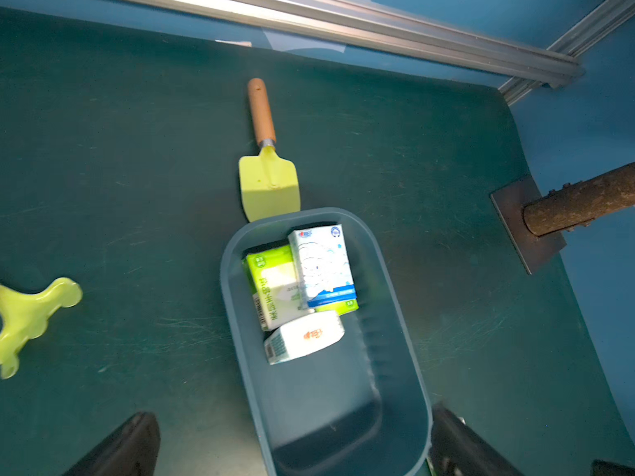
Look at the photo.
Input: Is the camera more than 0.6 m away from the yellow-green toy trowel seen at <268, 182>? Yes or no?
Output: no
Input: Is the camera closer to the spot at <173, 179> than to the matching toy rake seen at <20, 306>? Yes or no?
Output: no
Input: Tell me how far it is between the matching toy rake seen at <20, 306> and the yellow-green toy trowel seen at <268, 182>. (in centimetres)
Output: 23.6
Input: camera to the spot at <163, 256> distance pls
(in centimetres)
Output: 25.5
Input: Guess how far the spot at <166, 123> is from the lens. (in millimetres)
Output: 293
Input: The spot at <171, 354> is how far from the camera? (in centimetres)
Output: 23.6
